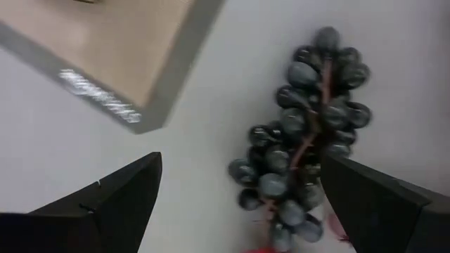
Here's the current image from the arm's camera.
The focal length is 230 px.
1. How far are the pincers' tips from the dark grapes located at (302, 154)? (in cm) Number only.
5.7
